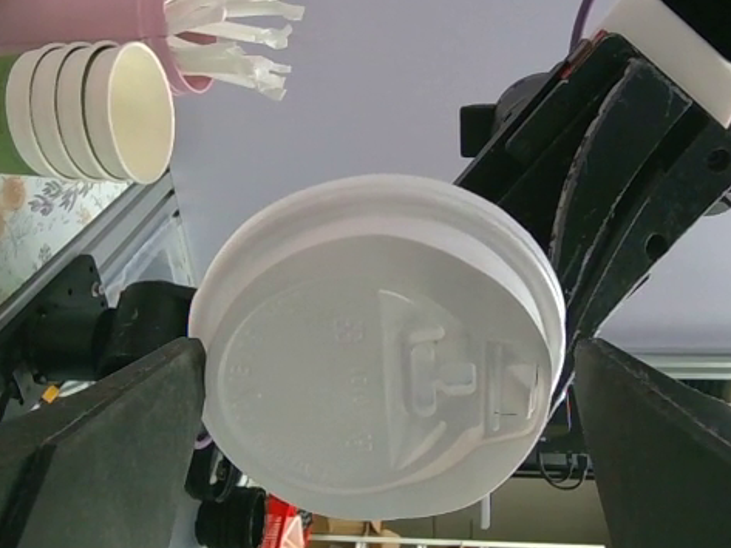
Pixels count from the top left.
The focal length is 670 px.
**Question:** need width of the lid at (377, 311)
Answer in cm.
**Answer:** 7.8 centimeters

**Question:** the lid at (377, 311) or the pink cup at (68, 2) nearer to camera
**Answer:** the lid

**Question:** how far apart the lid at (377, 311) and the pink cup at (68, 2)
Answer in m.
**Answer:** 0.453 meters

